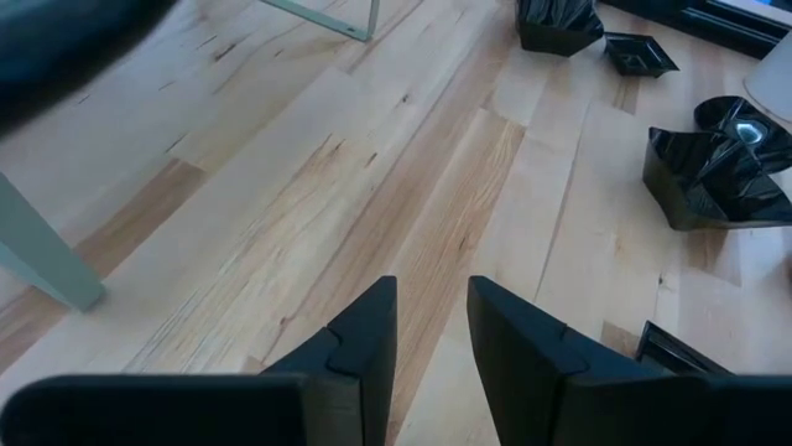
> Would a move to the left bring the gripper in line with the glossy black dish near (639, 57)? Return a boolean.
false
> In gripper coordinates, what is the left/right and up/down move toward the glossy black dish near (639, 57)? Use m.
0.24 m to the right and 0.08 m up
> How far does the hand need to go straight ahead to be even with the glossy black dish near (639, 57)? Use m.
0.36 m
